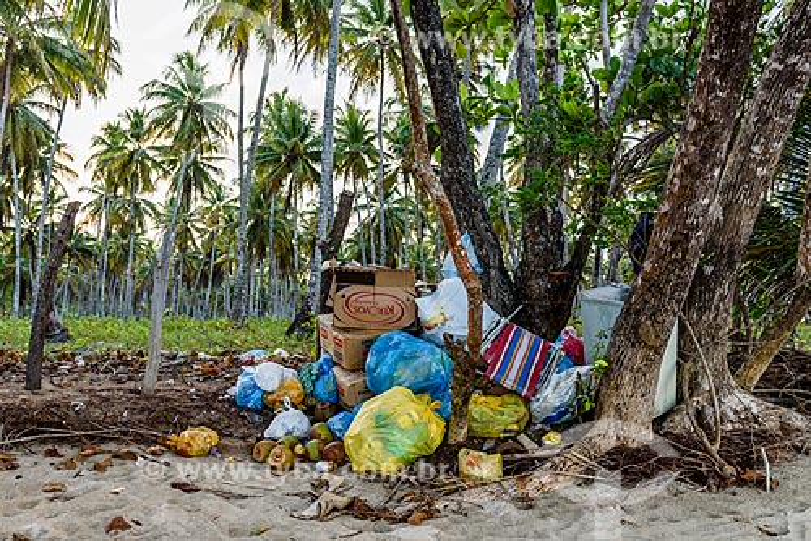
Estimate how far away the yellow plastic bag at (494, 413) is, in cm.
314.6
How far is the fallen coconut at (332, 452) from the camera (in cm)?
309.2
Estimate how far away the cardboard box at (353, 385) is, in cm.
352.5
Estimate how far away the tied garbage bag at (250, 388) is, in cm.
385.4
